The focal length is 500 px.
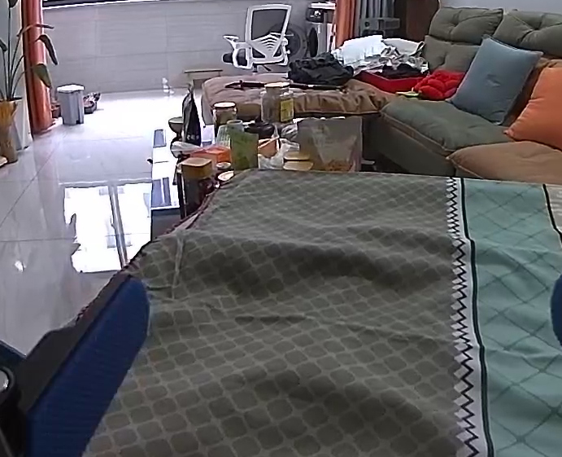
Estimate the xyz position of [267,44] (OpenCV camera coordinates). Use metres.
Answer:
(-0.138, -1.521, 3.994)

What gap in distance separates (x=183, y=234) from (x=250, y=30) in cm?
398.4

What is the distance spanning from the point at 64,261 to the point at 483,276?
1.785m

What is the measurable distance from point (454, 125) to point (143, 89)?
3.486 meters

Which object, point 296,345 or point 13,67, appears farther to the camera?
point 13,67

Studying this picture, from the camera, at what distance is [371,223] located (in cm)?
38.9

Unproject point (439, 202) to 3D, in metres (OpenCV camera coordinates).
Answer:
(0.140, -0.021, 0.429)

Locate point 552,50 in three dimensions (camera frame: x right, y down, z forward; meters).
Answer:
(1.214, -0.771, 1.906)

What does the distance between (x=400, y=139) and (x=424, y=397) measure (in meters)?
2.075

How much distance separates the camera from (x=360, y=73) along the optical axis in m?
2.837

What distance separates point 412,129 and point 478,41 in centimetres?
87.8

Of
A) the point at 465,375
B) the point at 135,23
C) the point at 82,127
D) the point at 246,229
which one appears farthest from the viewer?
the point at 135,23

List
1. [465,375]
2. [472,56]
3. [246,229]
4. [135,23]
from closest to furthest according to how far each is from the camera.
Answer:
[465,375] < [246,229] < [472,56] < [135,23]

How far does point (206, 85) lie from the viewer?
9.847ft

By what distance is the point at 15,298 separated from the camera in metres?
1.565

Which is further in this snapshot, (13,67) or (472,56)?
(13,67)

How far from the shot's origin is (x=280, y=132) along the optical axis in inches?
66.99

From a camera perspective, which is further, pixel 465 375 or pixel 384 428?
pixel 465 375

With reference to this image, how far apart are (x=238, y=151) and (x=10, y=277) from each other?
42.25 inches

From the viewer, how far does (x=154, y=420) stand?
0.213 metres

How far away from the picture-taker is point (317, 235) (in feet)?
1.201

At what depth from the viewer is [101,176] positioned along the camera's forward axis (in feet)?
8.721

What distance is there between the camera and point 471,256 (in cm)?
34.3
